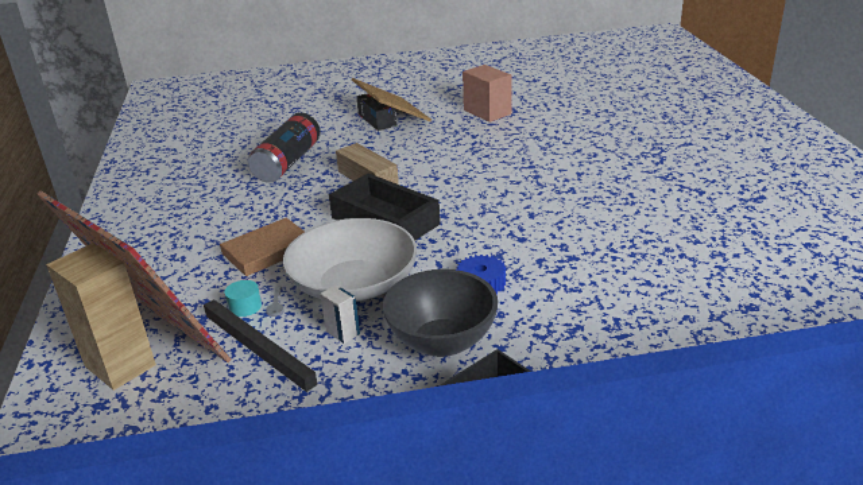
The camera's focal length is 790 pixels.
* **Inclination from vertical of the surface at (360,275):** 90 degrees
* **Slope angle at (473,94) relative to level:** 90 degrees
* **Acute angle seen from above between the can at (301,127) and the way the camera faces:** 20 degrees
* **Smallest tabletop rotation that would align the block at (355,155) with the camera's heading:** 37 degrees
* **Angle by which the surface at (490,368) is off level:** 90 degrees
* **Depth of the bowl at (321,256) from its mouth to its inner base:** 36 mm
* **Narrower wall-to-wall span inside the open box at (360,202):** 56 mm
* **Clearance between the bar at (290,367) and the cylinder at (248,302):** 7 mm
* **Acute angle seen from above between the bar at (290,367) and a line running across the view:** 45 degrees
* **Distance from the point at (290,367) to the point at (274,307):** 119 mm
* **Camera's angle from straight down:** 57 degrees
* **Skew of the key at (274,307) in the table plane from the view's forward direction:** 10 degrees
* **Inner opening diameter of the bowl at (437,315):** 104 mm
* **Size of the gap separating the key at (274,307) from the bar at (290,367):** 33 mm
